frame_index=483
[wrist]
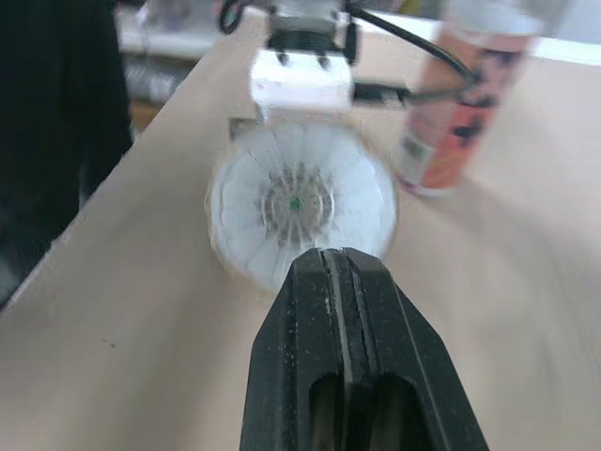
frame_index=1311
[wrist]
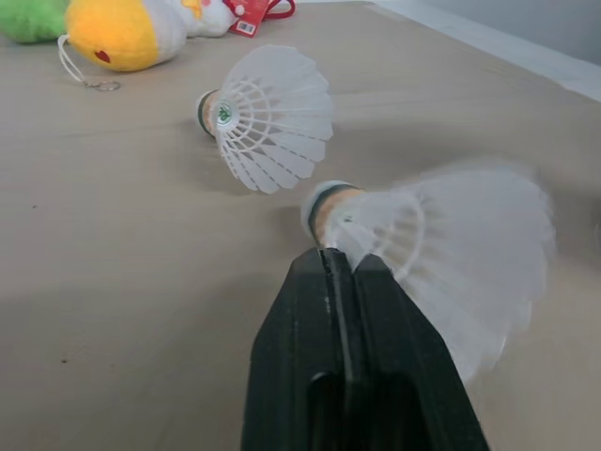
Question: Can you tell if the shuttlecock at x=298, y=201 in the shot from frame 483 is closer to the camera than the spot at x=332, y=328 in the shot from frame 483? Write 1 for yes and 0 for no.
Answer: 0

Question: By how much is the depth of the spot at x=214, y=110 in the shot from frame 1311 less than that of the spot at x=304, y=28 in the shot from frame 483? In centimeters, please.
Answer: 5.9 centimeters

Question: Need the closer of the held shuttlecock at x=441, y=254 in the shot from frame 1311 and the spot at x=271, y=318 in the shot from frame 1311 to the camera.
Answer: The spot at x=271, y=318 in the shot from frame 1311

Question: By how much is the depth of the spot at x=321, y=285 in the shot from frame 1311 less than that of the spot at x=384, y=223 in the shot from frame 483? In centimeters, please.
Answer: 9.6 centimeters

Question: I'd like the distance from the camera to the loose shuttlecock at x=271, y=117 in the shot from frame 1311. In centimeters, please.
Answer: 17.6 centimeters

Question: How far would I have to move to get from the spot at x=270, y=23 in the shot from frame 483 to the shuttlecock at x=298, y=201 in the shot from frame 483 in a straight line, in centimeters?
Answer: 14.5 centimeters

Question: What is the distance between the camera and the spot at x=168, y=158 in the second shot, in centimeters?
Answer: 19.3 centimeters

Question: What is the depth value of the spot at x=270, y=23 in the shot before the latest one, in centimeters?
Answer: 24.6 centimeters

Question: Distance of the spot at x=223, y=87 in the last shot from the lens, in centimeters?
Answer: 17.5 centimeters

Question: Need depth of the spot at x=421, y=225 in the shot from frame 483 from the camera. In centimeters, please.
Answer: 30.4 centimeters

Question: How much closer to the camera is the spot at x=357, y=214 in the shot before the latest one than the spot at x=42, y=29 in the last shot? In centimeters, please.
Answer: 15.0 centimeters

